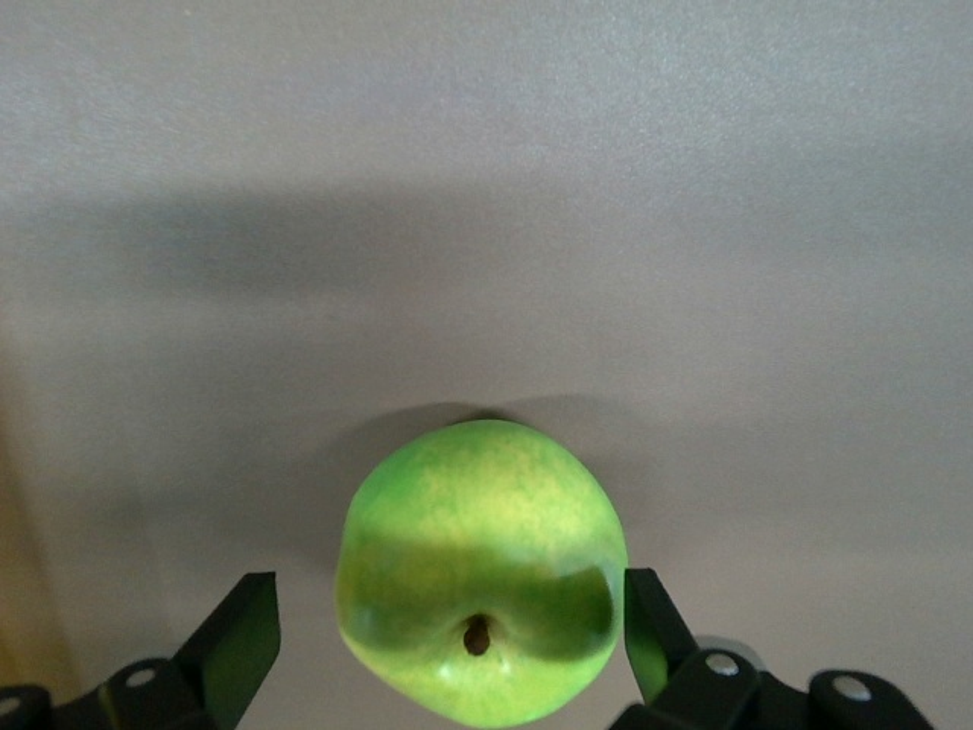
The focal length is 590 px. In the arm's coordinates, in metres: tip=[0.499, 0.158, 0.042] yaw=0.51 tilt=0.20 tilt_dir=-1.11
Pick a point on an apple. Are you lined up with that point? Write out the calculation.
Apple: pixel (479, 571)
Going straight down, the gripper lands at: (451, 581)
Gap right in the picture: about 0.008 m
Gap up in the picture: about 0.023 m
Picture right, in the arm's axes = (cos(yaw), sin(yaw)) = (cos(0.51), sin(0.51)) = (0.873, 0.488)
Picture up, in the arm's axes = (-sin(yaw), cos(yaw)) = (-0.488, 0.873)
Move = gap right * picture right + gap up * picture up = 0.008 * (0.873, 0.488) + 0.023 * (-0.488, 0.873) = (-0.004, 0.024) m
New position = tip + move = (0.499, 0.158) + (-0.004, 0.024) = (0.495, 0.182) m
Distance to move = sqrt((-0.004)^2 + 0.024^2) = 0.024 m
Lined up (within 0.02 m)? 0.024 >= 0.02, so no
